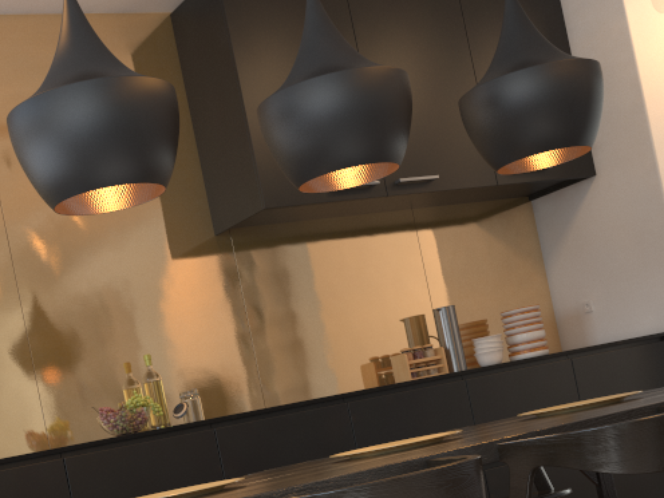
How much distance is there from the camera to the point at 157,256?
533 centimetres

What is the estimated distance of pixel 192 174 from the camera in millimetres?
5530

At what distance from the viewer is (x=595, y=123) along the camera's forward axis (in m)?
3.55

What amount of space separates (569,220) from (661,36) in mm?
968

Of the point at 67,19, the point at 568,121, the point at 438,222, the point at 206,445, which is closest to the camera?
the point at 67,19

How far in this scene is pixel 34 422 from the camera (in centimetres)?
483

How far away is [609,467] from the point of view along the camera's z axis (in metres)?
2.42

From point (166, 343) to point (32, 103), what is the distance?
2668 millimetres

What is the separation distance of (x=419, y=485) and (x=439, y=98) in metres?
3.89

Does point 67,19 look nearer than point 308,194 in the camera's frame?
Yes

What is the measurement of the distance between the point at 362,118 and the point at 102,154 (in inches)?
28.1

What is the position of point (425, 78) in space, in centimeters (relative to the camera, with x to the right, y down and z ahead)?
(42, -78, 578)

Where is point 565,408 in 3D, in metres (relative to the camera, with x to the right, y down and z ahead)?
(0.65, 0.45, 3.37)

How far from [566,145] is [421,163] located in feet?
7.09

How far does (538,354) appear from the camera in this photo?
237 inches

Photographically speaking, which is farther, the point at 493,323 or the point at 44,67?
the point at 493,323

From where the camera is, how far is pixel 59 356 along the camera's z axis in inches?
196

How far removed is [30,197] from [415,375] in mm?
2011

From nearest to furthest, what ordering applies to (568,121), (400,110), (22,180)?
(400,110)
(568,121)
(22,180)

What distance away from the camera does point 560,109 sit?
347 centimetres

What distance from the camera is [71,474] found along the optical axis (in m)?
4.15

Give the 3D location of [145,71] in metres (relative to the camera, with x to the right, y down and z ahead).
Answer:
(-0.86, -0.80, 5.52)
